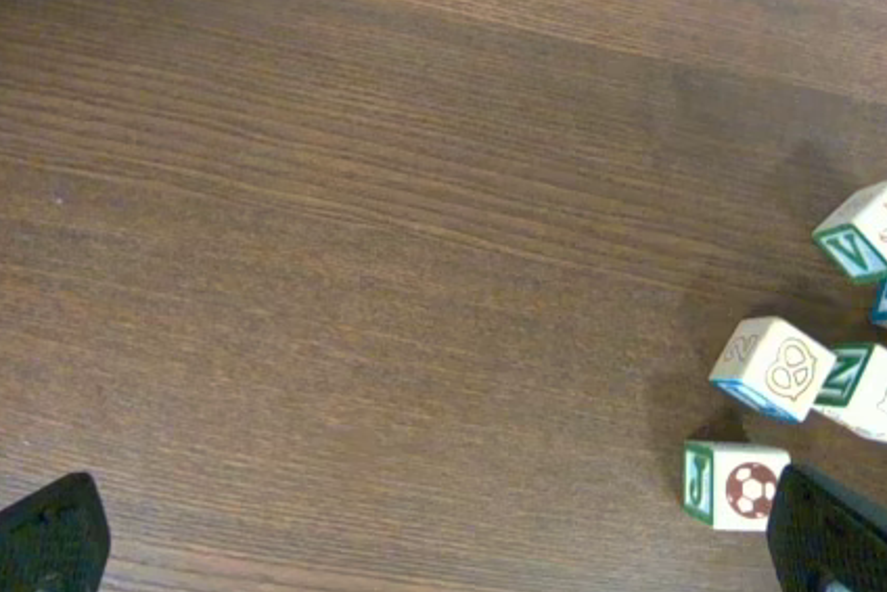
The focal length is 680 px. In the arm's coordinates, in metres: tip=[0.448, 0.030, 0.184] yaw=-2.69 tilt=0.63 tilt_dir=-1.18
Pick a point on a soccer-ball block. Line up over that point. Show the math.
Soccer-ball block: pixel (731, 471)
Where the gripper would land: (419, 425)
Error right in the picture ~ 0.119 m
Error up in the picture ~ -0.016 m
Picture right, in the arm's axes = (cos(yaw), sin(yaw)) = (cos(-2.69), sin(-2.69)) = (-0.900, -0.436)
Picture up, in the arm's axes = (-sin(yaw), cos(yaw)) = (0.436, -0.900)
Move = error right * picture right + error up * picture up = 0.119 * (-0.900, -0.436) + (-0.016) * (0.436, -0.900) = (-0.114, -0.037) m
Target = tip + move = (0.448, 0.030) + (-0.114, -0.037) = (0.334, -0.007) m
Distance to move = sqrt((-0.114)**2 + (-0.037)**2) = 0.120 m
Already lined up (within 0.02 m)? 0.120 >= 0.02, so no
